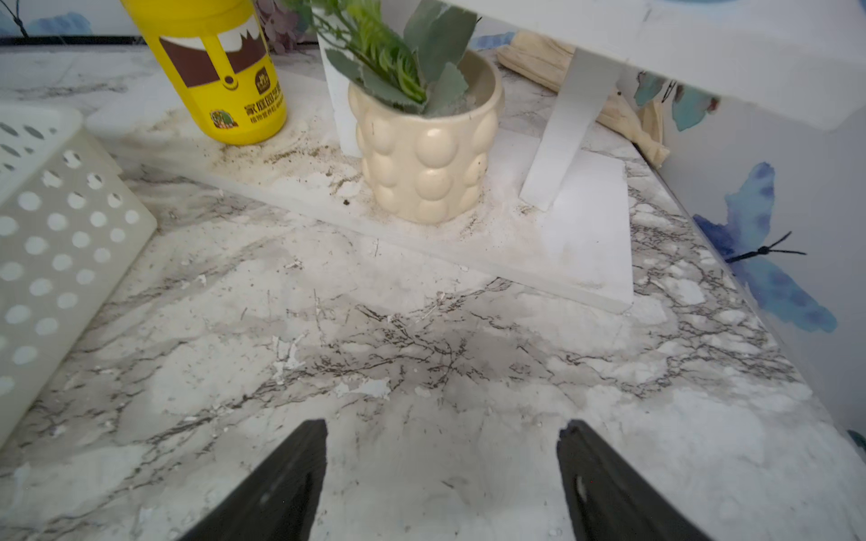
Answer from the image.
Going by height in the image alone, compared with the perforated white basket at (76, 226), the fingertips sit lower.
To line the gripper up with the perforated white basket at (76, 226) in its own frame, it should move 207 millimetres left and 31 millimetres up.
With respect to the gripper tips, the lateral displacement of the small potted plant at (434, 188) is 2 millimetres left.
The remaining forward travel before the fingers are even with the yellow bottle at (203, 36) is 166 millimetres.
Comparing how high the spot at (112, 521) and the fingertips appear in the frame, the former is lower.
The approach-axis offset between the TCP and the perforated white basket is 101 millimetres.
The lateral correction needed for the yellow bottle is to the left.
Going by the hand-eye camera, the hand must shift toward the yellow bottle up.
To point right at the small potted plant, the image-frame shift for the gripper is up.
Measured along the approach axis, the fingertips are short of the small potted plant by 139 millimetres.
